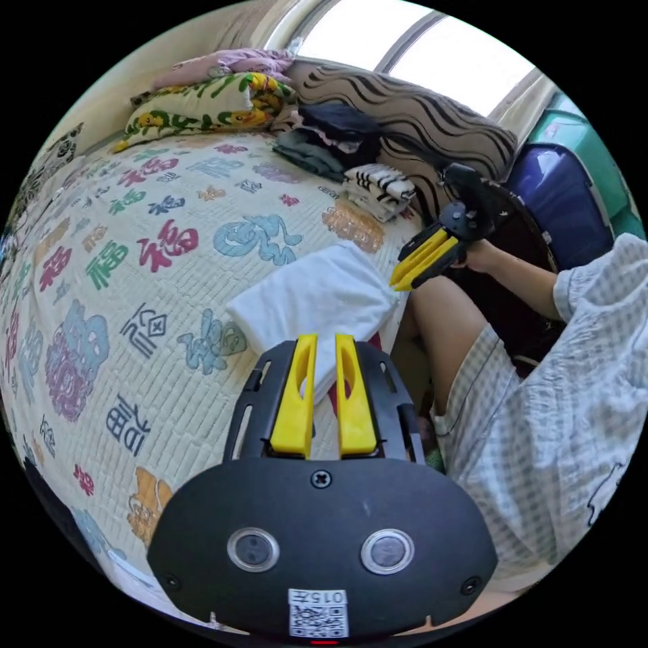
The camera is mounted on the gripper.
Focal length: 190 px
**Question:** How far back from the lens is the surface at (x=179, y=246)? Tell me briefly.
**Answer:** 23.1 cm.

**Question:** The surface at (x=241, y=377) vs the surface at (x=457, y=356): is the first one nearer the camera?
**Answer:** Yes.

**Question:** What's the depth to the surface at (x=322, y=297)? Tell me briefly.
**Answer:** Roughly 24.9 cm.

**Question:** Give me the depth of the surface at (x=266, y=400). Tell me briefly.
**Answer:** Looks like 7.6 cm.

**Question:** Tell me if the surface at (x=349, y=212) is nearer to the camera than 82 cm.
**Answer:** Yes.

